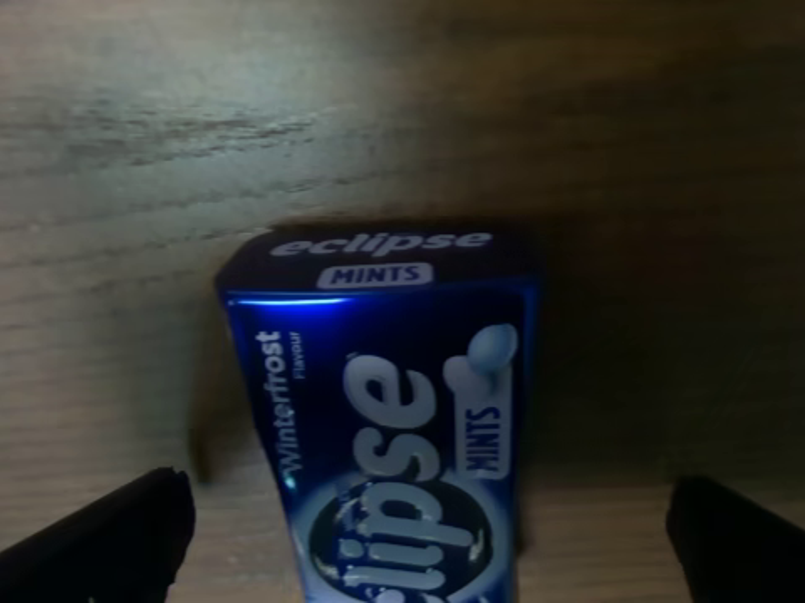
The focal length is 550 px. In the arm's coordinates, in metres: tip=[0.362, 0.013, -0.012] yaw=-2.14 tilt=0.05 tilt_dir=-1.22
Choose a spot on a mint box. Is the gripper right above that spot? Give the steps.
Mint box: at (379, 419)
Going straight down, the gripper lands at: (438, 475)
Offset right in the image ≈ -0.009 m
Offset up in the image ≈ 0.027 m
Image right, in the arm's axes = (cos(yaw), sin(yaw)) = (cos(-2.14), sin(-2.14)) = (-0.539, -0.842)
Image up, in the arm's axes = (-sin(yaw), cos(yaw)) = (0.842, -0.539)
Move = offset right · image right + offset up · image up = -0.009 · (-0.539, -0.842) + 0.027 · (0.842, -0.539) = (0.028, -0.007) m
Goal = tip + move = (0.362, 0.013) + (0.028, -0.007) = (0.390, 0.006) m
Distance to move = √(0.028² + (-0.007)²) = 0.029 m
Lined up (within 0.02 m)? 0.029 ≥ 0.02, so no
